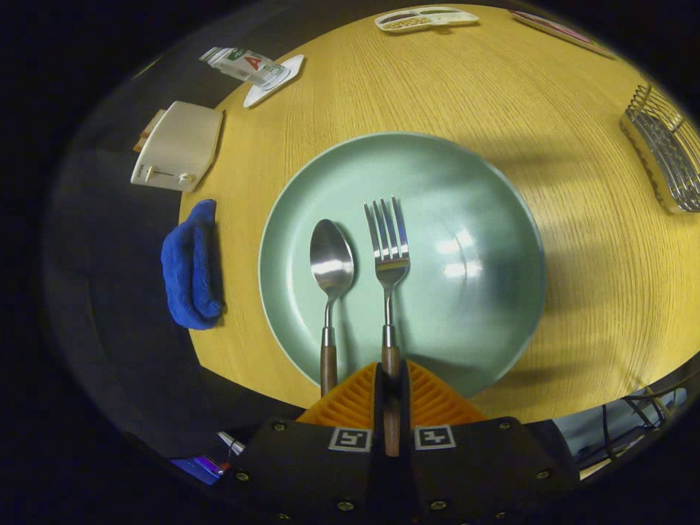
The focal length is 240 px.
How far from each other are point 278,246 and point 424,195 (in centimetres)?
11.7

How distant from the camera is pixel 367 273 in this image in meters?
0.16

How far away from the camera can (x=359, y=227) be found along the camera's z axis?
159 millimetres

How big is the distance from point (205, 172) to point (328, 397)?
440 millimetres

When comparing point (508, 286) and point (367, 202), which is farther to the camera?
point (367, 202)

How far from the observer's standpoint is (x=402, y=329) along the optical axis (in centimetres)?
14.1

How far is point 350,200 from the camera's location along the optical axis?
0.530ft

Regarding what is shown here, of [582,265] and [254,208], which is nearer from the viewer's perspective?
[582,265]

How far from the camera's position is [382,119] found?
157 mm

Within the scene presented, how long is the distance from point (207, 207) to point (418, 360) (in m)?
0.33

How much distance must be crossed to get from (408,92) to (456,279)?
0.17m

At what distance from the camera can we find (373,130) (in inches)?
6.34

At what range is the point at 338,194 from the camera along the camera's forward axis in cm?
16.6

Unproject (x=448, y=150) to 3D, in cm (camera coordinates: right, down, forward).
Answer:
(5.1, -7.2, 11.1)

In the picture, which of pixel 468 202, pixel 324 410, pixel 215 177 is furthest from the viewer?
pixel 215 177

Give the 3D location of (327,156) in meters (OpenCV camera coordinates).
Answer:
(-0.019, -0.083, 0.149)

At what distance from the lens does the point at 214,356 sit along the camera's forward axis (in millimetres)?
333
